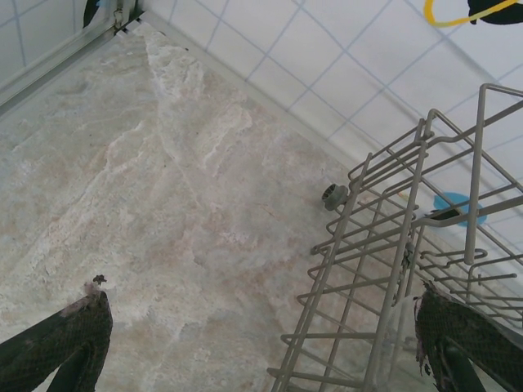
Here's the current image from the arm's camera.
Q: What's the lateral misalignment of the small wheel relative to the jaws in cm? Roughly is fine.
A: right by 8 centimetres
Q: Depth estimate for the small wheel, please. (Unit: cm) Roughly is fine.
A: about 38 centimetres
